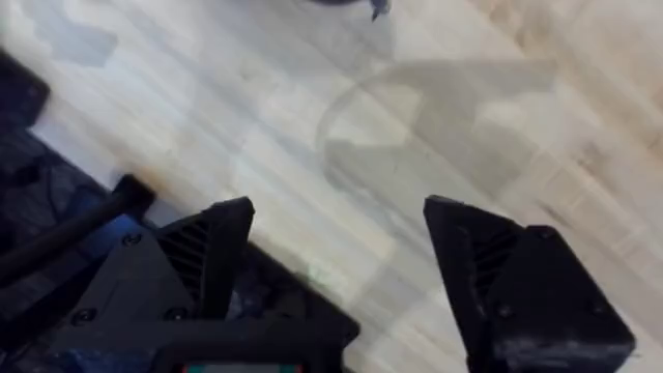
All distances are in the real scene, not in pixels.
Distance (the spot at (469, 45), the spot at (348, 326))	15 inches
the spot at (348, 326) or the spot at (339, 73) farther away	The spot at (348, 326)
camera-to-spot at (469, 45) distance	15 inches
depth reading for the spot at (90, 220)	16 inches
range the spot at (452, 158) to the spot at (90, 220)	16 inches
